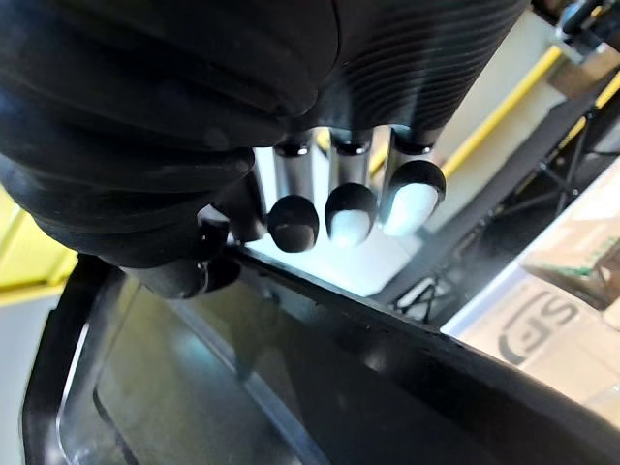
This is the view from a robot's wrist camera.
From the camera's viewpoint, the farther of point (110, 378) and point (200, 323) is point (110, 378).
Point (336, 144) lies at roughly 12 cm from the camera.
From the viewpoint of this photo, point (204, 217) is 10 cm away.
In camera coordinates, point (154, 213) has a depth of 7 cm.
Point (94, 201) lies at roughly 6 cm from the camera.
